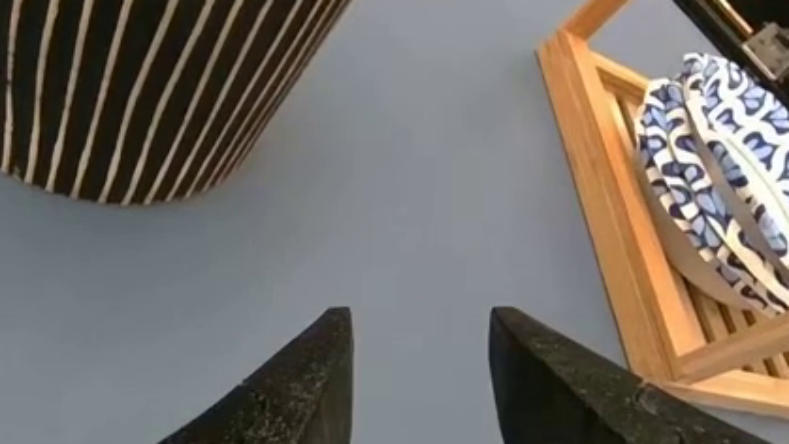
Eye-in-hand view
up/down move to align with the striped pot @ column 117, row 38 (tool frame)	up: 4.9 cm
the striped pot @ column 117, row 38 lateral side	left
gripper advance to level with the striped pot @ column 117, row 38	6.0 cm
